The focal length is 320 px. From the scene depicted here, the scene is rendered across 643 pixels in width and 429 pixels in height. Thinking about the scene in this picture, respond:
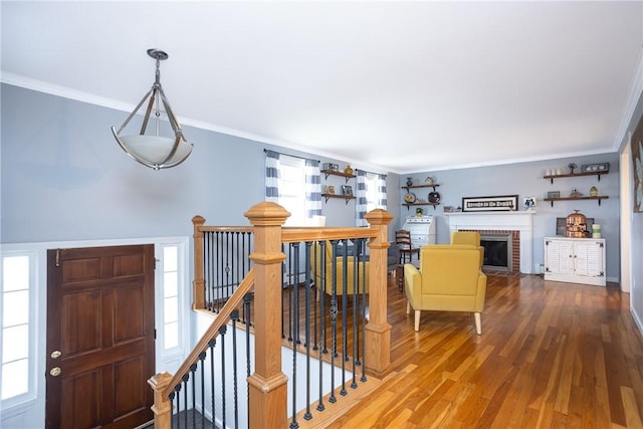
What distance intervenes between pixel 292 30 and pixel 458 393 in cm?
272

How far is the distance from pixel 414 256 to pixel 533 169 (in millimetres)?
3177

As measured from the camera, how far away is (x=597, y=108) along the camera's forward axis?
3.74 meters

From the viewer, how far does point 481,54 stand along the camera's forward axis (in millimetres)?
2529

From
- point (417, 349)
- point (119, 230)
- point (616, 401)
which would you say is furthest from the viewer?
point (119, 230)

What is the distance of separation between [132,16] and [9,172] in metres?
2.00

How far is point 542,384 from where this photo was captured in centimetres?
224

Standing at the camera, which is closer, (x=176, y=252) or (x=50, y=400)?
(x=50, y=400)

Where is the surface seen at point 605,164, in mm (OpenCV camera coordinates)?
(5235, -927, 5891)

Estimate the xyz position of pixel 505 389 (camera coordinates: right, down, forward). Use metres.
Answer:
(1.26, 1.19, 2.18)

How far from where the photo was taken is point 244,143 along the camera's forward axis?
190 inches

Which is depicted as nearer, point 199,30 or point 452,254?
point 199,30

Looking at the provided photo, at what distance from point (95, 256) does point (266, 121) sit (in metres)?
2.51

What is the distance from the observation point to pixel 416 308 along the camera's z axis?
133 inches

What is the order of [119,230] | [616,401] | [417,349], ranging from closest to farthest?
[616,401] → [417,349] → [119,230]

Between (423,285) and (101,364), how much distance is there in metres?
3.53

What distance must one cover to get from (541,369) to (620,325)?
1.87m

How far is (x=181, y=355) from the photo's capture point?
4.04m

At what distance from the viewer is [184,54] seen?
2.55 m

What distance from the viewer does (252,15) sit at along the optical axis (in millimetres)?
2062

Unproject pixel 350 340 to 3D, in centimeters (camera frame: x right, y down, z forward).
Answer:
(28, 125, 317)

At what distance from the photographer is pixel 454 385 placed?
2238 millimetres

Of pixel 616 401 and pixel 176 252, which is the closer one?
pixel 616 401
